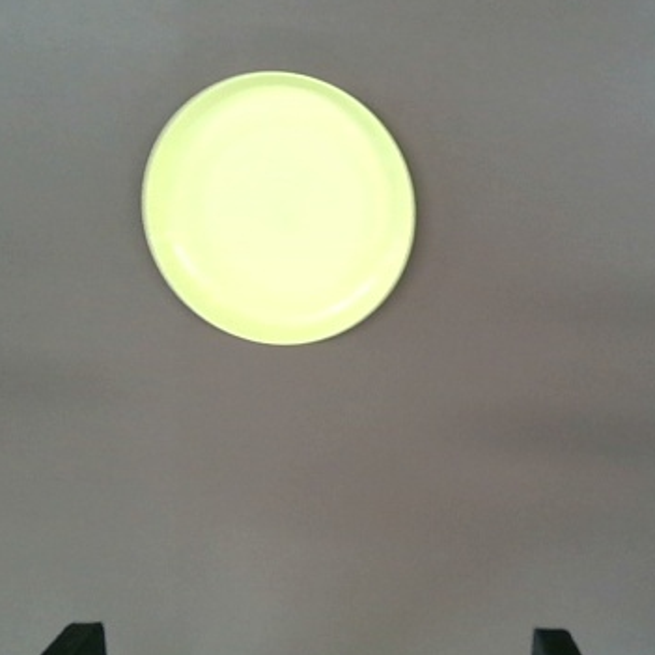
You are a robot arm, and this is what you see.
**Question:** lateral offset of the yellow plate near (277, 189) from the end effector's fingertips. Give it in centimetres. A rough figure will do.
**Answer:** left by 5 centimetres

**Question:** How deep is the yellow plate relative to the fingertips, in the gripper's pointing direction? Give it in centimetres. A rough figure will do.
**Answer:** 36 centimetres

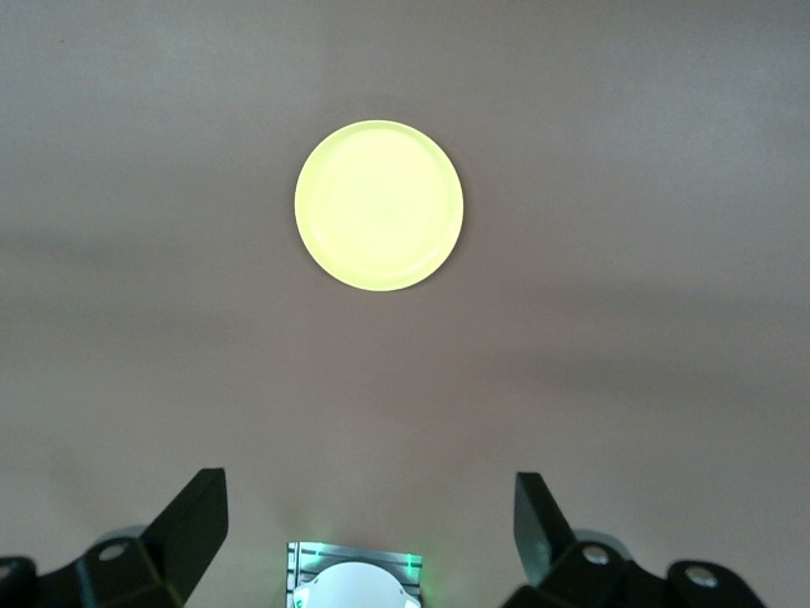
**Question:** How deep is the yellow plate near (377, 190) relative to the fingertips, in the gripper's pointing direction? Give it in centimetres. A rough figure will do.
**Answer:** 40 centimetres

